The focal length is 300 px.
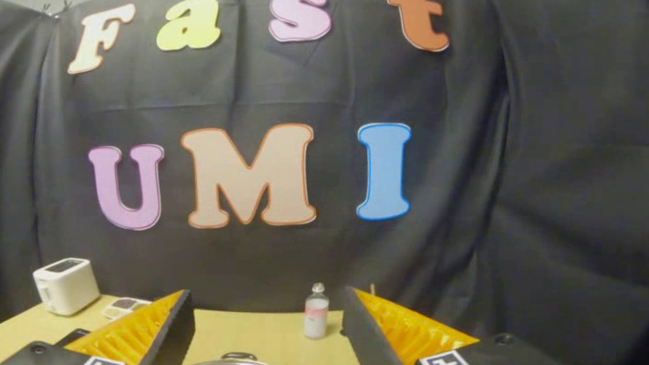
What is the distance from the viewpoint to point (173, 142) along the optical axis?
2.567ft

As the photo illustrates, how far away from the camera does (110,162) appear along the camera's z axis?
0.707 metres

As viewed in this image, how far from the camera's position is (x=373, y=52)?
843 millimetres

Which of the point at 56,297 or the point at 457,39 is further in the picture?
the point at 457,39

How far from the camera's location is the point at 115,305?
27.24 inches

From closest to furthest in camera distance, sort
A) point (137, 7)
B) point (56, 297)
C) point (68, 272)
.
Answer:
point (56, 297)
point (68, 272)
point (137, 7)

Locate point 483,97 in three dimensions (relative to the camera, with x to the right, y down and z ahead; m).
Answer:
(0.554, -0.312, 0.857)

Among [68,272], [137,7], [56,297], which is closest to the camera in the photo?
[56,297]

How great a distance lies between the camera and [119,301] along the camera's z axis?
72.3cm

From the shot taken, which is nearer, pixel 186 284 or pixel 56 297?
pixel 56 297

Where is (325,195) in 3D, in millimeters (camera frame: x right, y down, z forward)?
(4, 44, 860)

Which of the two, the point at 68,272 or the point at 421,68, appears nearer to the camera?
the point at 68,272

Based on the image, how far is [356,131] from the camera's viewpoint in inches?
33.73

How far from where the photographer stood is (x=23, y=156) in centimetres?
58.2

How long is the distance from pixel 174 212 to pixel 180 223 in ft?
0.138

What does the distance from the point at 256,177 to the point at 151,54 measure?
0.579 meters

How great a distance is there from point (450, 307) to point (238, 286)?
0.772 meters

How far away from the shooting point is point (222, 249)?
830 millimetres

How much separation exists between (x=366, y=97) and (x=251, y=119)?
0.355 meters

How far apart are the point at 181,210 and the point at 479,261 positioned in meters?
1.029

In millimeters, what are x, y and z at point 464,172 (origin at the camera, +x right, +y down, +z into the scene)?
(460, -34, 884)

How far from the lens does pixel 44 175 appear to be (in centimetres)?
65.7

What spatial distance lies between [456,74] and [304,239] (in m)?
0.797
